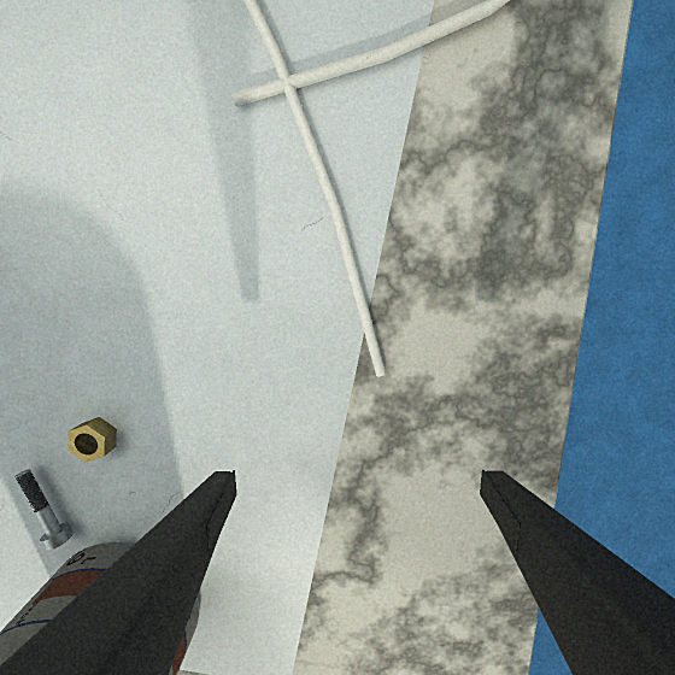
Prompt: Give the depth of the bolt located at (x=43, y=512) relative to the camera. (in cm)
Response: 16.1

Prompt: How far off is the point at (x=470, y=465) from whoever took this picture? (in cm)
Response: 16.1

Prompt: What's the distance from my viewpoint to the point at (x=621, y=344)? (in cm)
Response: 86.2

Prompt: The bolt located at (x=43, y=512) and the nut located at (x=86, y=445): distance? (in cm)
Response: 3.9

